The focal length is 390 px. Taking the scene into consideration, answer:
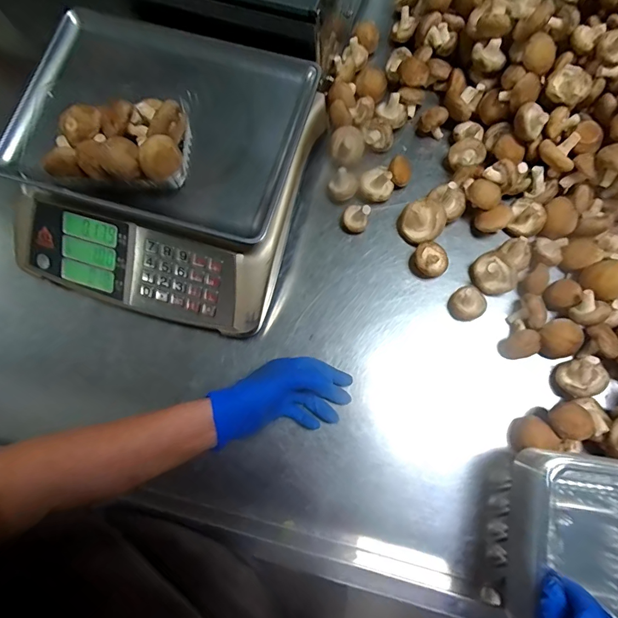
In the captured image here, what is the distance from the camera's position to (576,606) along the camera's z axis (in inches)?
12.03

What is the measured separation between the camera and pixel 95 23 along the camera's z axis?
0.531 m

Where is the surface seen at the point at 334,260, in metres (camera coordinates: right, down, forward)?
(0.037, -0.067, 0.547)

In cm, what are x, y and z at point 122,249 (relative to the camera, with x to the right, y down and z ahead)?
(-23.3, -7.5, 51.3)

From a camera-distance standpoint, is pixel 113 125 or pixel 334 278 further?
pixel 334 278

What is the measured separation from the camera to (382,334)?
51.8cm

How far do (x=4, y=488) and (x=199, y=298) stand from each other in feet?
0.846

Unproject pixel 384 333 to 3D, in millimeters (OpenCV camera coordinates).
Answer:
(101, 33, 518)

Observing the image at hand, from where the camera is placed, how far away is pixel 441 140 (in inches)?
22.96

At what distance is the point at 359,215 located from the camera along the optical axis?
0.536 metres

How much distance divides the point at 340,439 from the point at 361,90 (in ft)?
1.645

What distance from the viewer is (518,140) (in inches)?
20.26

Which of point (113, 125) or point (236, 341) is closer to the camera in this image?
point (113, 125)

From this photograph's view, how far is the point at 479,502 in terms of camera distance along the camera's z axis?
18.32 inches

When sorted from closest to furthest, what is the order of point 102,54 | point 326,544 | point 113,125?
point 113,125 < point 326,544 < point 102,54

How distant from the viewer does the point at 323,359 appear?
0.516m

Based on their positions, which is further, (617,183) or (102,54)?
(102,54)

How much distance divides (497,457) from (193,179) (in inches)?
19.62

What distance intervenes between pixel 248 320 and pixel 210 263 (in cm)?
8.3

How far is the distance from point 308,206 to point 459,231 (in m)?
0.219

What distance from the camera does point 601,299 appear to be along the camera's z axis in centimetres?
45.8

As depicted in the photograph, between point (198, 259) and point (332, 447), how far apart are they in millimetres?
284

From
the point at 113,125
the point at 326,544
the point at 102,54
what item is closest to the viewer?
the point at 113,125
